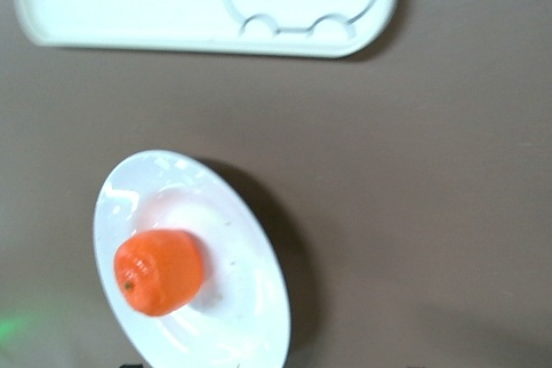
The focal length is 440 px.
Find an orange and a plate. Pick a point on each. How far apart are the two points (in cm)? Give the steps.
Orange: at (159, 266), depth ≈ 34.8 cm
Plate: at (220, 349), depth ≈ 39.5 cm
Gap across the image ≈ 8.8 cm
Depth gap = 39.5 - 34.8 = 4.7 cm
Distance = sqrt(gap across the image^2 + depth gap^2) = sqrt(8.8^2 + 4.7^2) = 10.0 cm
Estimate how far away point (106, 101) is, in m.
0.41
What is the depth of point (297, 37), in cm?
28.3
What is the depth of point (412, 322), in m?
0.30
